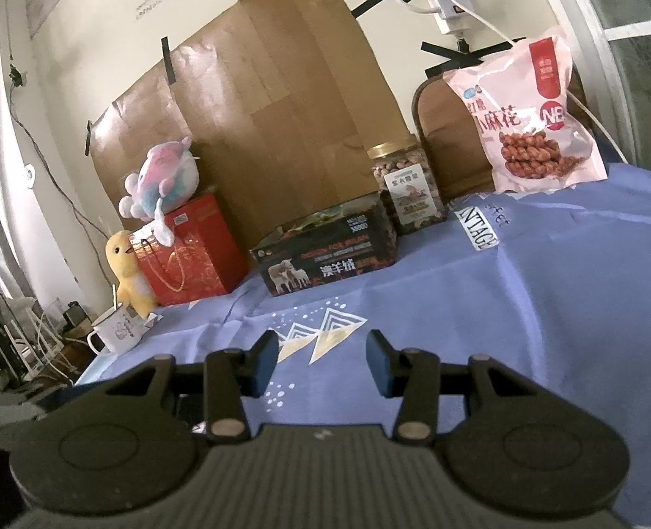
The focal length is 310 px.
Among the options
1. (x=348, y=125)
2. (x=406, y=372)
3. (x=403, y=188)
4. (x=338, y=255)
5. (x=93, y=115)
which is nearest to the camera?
(x=406, y=372)

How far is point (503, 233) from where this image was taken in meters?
0.334

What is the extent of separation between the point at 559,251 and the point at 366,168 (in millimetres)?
408

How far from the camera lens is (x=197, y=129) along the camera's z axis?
603 mm

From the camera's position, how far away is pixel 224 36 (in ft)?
1.608

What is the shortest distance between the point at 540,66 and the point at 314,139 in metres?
0.431

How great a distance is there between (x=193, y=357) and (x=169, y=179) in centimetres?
33.2

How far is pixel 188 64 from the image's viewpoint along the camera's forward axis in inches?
21.01

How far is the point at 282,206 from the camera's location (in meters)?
0.654

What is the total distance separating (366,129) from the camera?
1.812ft

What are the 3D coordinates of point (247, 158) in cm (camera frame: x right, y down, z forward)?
(-16.2, -22.1, 61.7)

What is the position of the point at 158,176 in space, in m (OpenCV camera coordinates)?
(-0.316, -0.167, 0.523)

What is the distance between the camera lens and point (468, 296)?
0.938 feet

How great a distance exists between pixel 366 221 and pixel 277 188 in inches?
11.59

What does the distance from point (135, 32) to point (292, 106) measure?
486mm

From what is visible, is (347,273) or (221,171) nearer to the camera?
(347,273)

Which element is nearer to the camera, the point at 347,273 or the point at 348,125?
the point at 347,273

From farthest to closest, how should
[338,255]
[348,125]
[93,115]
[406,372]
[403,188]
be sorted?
[93,115], [348,125], [403,188], [338,255], [406,372]

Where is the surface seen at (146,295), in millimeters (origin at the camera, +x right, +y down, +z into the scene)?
(-431, 76, 674)

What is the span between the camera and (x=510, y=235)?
322 millimetres

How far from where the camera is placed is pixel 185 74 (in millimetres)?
544

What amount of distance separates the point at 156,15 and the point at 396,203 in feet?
2.319

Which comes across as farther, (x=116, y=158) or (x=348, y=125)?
(x=116, y=158)
